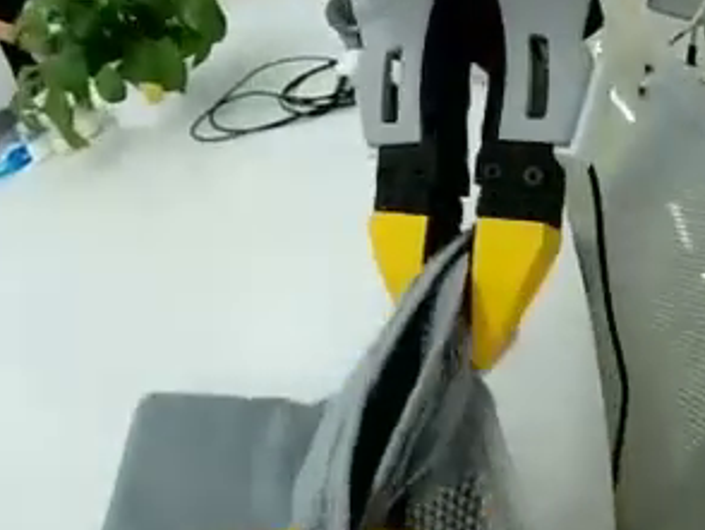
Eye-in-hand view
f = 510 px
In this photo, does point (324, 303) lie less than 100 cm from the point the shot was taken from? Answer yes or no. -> yes
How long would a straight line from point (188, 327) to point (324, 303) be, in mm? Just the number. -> 119
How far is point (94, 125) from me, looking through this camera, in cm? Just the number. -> 78.0
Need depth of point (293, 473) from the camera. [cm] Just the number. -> 30.3
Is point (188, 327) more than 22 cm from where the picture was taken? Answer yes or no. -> yes
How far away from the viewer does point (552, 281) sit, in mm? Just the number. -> 386
